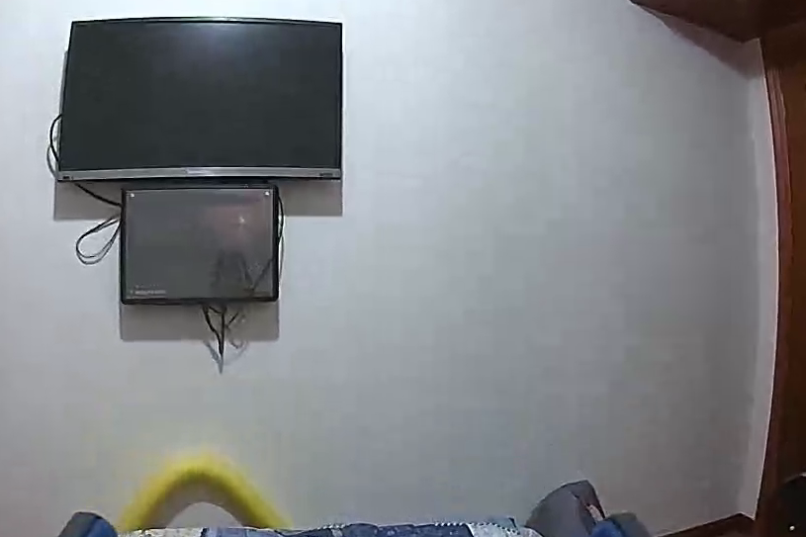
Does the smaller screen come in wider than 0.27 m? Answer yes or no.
yes
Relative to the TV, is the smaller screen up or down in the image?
down
